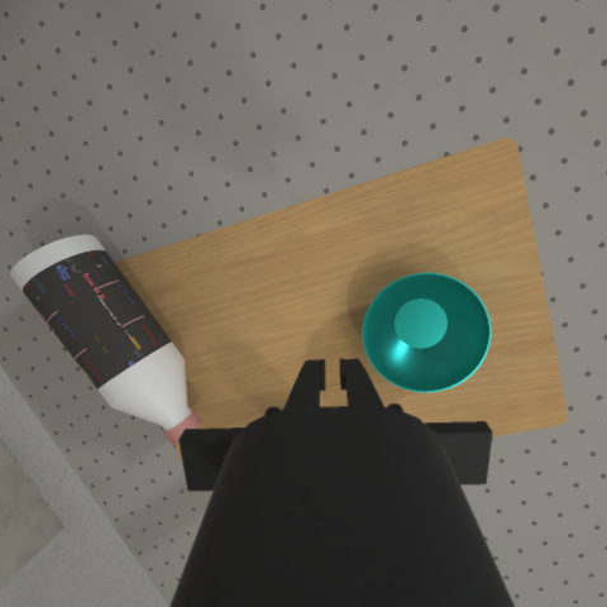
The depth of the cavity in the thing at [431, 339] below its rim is 31 mm.
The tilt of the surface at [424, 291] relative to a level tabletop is 42°.
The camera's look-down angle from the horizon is 73°.
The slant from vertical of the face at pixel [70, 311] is 75°.
